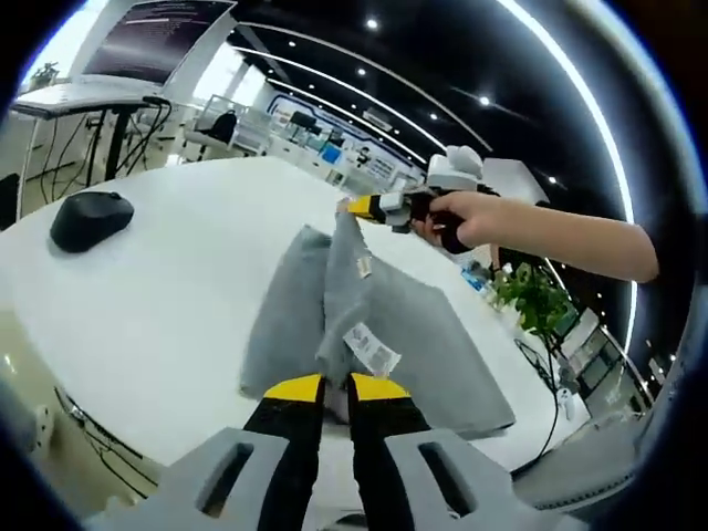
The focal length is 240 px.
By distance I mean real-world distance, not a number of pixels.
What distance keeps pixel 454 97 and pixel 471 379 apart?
13.813ft

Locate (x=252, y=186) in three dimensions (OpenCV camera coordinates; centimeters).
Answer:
(-20.3, -17.4, 44.8)

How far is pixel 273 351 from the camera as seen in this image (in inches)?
6.17

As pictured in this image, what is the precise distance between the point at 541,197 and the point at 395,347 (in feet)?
14.91

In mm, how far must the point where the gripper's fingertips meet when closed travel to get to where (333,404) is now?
55

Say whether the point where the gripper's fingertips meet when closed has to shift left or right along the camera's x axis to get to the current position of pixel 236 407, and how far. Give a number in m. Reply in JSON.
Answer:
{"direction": "left", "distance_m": 0.063}

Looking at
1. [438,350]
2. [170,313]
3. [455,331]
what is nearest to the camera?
[170,313]

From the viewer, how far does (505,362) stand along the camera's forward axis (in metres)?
0.43

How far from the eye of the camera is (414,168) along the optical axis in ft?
18.06

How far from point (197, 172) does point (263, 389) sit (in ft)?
1.35

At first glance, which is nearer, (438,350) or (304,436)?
(304,436)

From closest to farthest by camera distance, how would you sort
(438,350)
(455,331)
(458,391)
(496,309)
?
(458,391)
(438,350)
(455,331)
(496,309)

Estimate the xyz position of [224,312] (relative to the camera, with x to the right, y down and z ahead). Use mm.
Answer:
(-97, 34, 162)

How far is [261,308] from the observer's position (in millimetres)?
187

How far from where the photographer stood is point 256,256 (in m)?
0.25

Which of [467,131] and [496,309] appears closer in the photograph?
[496,309]

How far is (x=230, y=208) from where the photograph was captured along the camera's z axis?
1.017 ft

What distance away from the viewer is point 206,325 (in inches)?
5.58

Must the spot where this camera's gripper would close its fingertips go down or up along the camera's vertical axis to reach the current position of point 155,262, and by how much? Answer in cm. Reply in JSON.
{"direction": "up", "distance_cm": 5.5}

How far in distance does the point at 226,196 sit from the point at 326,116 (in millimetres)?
6107

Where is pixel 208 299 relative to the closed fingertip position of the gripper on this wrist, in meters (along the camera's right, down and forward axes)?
(-0.109, -0.026, 0.038)

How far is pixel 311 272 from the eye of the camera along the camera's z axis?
0.28 meters

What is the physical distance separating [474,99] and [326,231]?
387.7 centimetres

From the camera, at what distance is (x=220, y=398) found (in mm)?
107

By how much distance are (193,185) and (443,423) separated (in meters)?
0.46

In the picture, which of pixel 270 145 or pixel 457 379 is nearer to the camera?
pixel 457 379

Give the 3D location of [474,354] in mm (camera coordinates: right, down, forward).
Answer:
(221, 151, 349)
